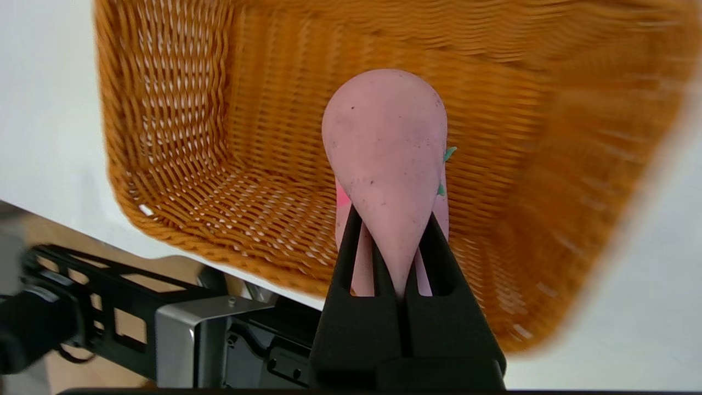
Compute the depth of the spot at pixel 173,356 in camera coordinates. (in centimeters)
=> About 40.9 cm from the camera.
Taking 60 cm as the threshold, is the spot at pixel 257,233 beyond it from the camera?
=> No
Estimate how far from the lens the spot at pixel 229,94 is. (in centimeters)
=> The depth is 30.5 cm.
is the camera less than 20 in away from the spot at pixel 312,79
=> Yes
